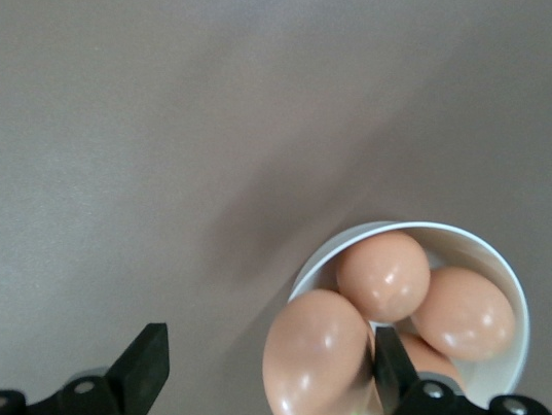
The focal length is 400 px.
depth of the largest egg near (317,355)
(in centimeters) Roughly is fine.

It's about 14 centimeters away.

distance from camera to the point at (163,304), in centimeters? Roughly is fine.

Roughly 21 centimeters.

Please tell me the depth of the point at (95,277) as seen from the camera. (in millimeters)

Its depth is about 205 millimeters.

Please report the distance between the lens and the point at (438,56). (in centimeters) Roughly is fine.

About 19 centimeters from the camera.

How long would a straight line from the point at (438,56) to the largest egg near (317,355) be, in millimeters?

Around 154 millimeters, point to point.

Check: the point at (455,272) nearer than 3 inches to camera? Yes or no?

No.

